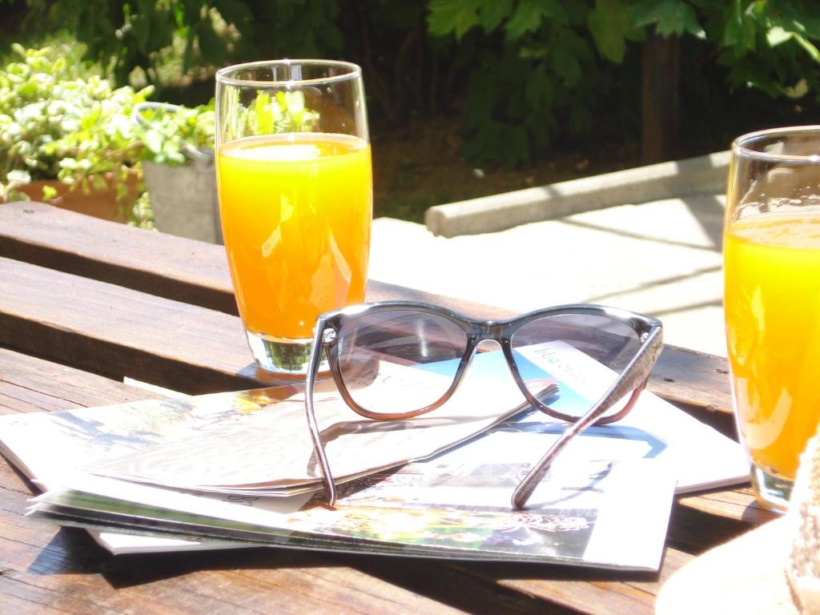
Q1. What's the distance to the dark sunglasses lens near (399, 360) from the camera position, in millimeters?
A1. roughly 727mm

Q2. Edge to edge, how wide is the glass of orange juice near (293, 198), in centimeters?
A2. roughly 7cm

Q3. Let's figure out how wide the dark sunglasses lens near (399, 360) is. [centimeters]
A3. roughly 5cm

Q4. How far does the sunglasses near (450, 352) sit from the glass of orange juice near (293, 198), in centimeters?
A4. roughly 10cm

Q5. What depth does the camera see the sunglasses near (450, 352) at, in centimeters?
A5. roughly 71cm

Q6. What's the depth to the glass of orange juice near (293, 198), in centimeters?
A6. roughly 73cm

